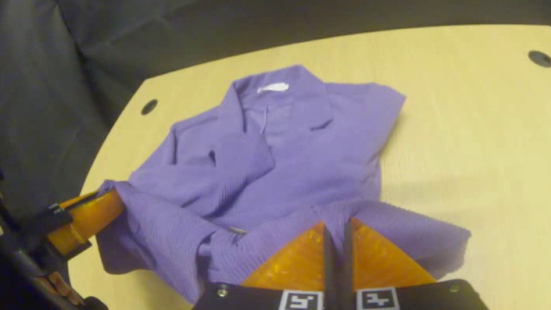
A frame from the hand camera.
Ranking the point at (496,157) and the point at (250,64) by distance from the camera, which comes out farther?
the point at (250,64)
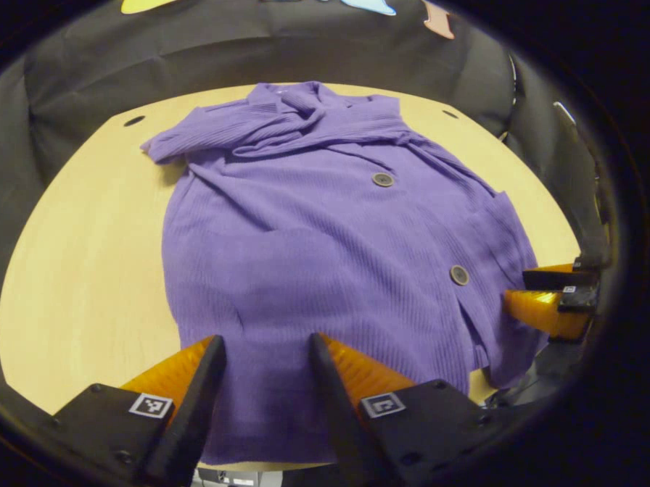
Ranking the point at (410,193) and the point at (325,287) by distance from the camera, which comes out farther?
the point at (410,193)
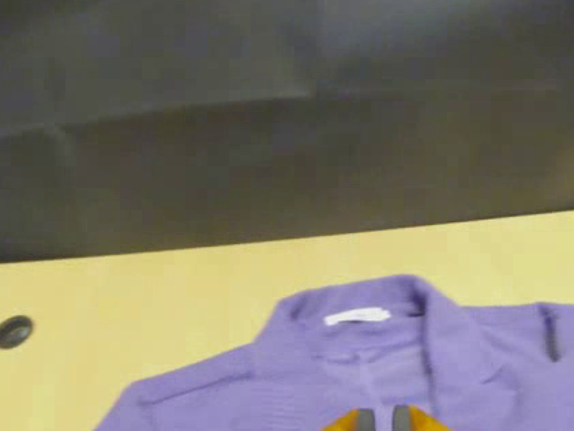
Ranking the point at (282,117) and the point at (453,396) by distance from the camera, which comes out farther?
the point at (282,117)
